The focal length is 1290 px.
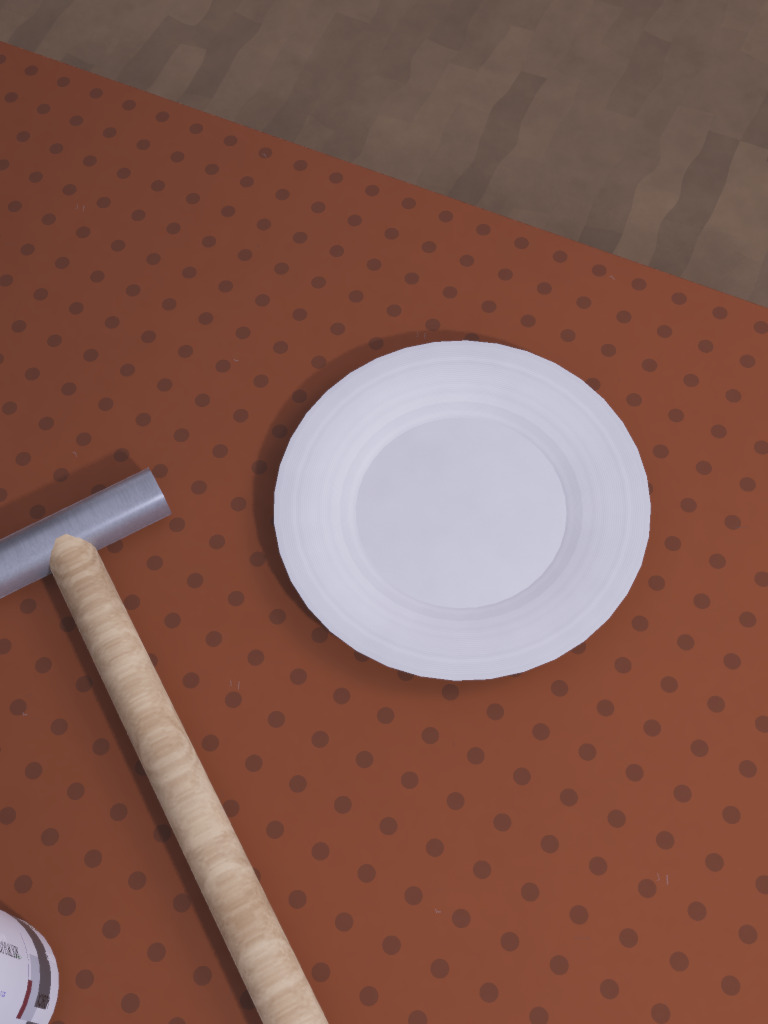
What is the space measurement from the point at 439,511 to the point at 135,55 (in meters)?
1.44

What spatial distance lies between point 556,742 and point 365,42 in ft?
4.91

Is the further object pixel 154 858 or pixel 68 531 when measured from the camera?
pixel 68 531

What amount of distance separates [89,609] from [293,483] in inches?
4.81

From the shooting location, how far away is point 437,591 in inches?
25.77

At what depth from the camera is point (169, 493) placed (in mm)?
689

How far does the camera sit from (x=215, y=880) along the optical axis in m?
0.58

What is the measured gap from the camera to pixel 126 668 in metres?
0.62

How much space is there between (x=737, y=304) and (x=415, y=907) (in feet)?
1.23

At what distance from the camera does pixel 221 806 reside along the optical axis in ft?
1.97

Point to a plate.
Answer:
(462, 510)

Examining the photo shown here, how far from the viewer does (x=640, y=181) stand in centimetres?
175.7

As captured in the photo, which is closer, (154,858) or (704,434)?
(154,858)

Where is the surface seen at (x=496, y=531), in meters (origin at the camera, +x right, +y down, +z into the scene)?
(0.058, 0.010, 0.667)

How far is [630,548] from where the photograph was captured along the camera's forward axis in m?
0.65

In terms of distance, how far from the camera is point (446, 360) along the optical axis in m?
0.70

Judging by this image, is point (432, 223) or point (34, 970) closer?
point (34, 970)

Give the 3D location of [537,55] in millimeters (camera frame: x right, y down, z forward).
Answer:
(221, -658, 1860)
